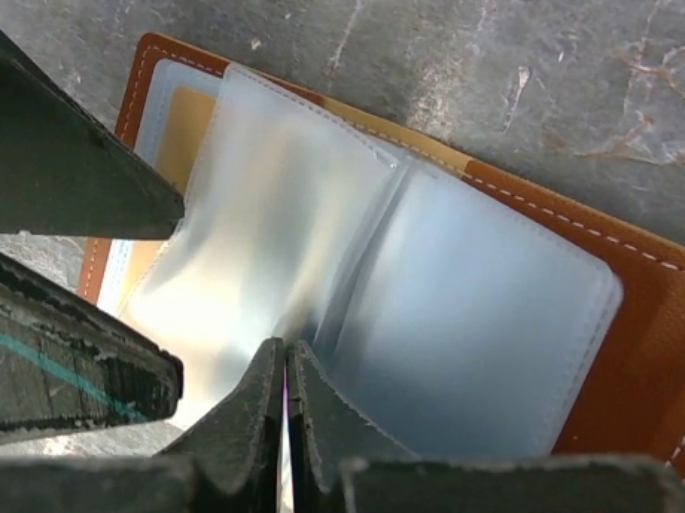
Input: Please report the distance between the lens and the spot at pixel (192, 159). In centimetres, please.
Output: About 15.0 cm
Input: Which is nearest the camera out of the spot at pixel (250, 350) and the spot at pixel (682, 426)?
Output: The spot at pixel (682, 426)
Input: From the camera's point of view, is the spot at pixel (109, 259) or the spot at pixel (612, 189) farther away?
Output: The spot at pixel (109, 259)
